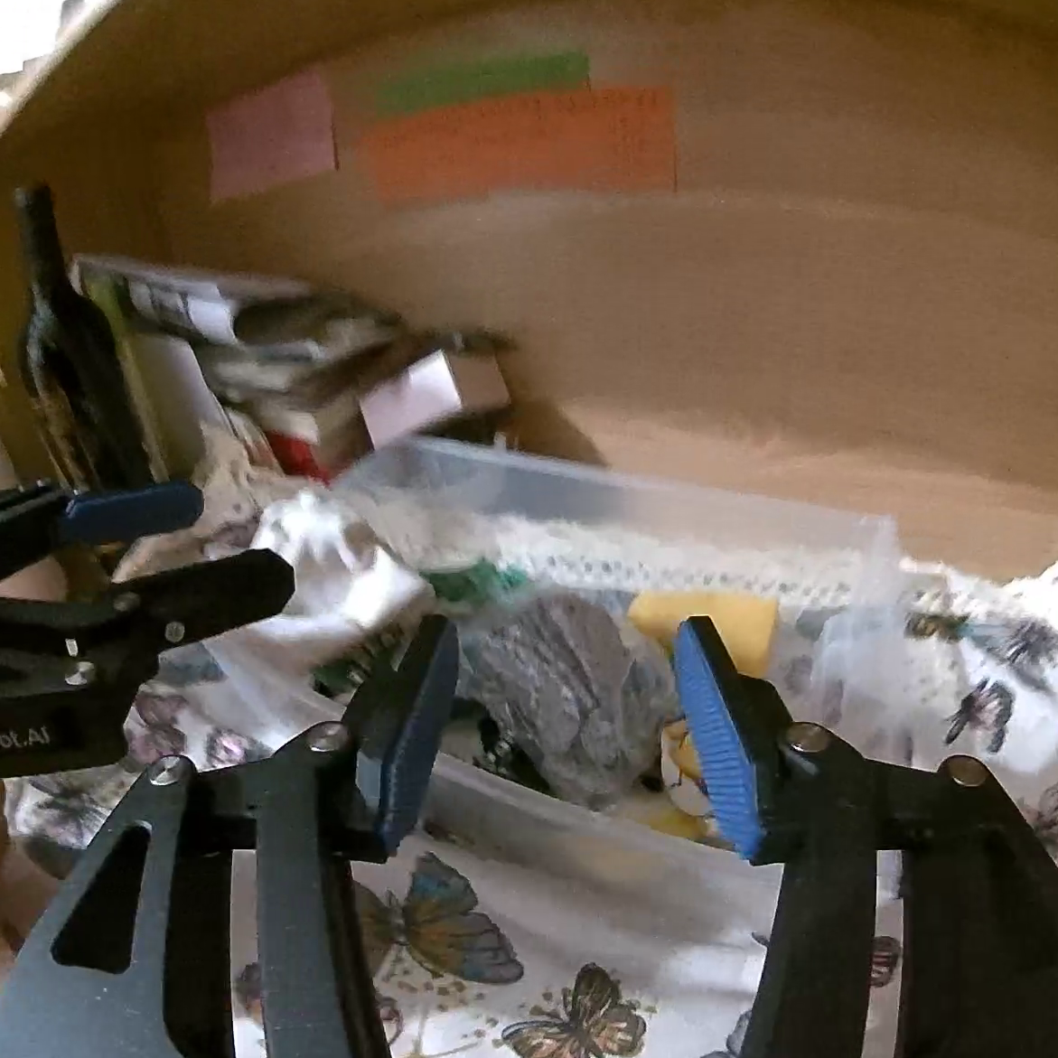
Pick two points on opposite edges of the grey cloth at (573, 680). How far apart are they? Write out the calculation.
Physical span ≈ 5.3 cm
Endpoints: (510, 740), (632, 625)
Apparent span = √((632 − 510)² + (740 − 625)²) = 168 px
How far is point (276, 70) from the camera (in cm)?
28.3
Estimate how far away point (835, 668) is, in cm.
23.2
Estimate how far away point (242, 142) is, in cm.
32.8
